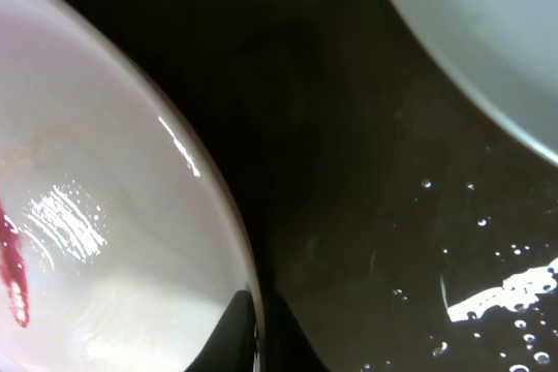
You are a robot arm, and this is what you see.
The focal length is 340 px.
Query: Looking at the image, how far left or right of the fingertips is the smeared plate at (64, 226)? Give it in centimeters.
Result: left by 6 cm
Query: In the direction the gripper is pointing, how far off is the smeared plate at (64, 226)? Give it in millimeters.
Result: roughly 18 mm
